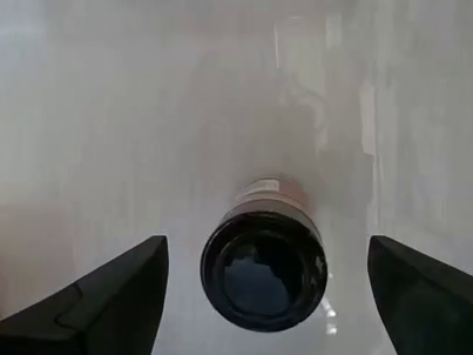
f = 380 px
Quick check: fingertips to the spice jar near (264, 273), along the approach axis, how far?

1.4 cm or so.

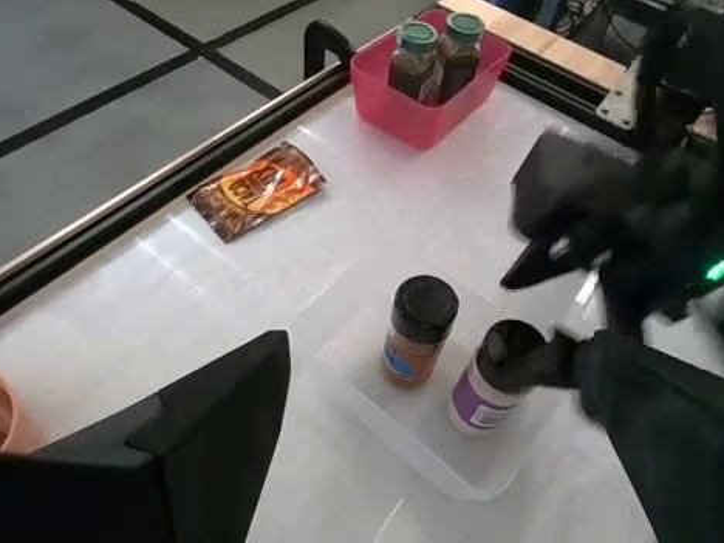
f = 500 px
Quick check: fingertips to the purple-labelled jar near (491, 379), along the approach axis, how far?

18.5 cm or so.

